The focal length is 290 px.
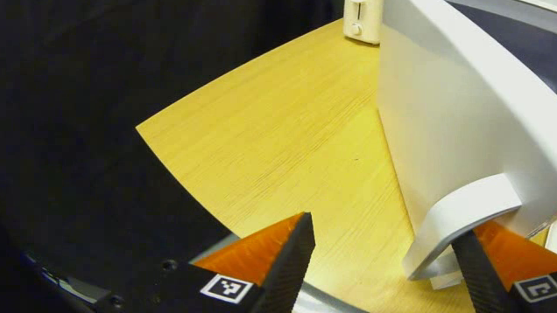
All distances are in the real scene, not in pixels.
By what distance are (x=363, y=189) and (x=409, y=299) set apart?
16.4 centimetres

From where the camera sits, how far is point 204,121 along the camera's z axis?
0.49 meters

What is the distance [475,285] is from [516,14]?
30.3 cm

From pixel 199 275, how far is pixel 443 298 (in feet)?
0.82

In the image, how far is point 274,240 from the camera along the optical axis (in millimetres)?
130

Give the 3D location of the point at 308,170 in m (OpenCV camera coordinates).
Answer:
(0.040, 0.022, 0.376)

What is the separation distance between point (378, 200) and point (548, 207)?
0.25 m

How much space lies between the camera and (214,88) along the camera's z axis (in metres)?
0.56

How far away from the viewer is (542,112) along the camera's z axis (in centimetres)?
7.7

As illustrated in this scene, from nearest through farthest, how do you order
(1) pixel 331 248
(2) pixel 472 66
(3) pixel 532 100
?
(3) pixel 532 100
(2) pixel 472 66
(1) pixel 331 248

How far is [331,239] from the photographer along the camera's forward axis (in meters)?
0.30

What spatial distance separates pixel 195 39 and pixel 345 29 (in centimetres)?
38.8

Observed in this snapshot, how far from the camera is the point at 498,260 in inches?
3.14

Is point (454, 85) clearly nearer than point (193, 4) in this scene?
Yes

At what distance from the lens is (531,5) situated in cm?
15.6

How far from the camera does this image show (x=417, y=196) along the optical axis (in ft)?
0.83

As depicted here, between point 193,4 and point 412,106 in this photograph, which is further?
point 193,4

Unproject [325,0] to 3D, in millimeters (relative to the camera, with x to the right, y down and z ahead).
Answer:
(130, -629, 853)

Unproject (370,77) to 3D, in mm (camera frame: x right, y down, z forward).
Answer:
(178, -178, 511)

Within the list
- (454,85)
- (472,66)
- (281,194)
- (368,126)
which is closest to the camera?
(472,66)

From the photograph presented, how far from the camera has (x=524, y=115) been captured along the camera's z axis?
0.08 m

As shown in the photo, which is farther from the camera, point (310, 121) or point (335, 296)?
point (310, 121)

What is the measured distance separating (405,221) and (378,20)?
1.712 feet
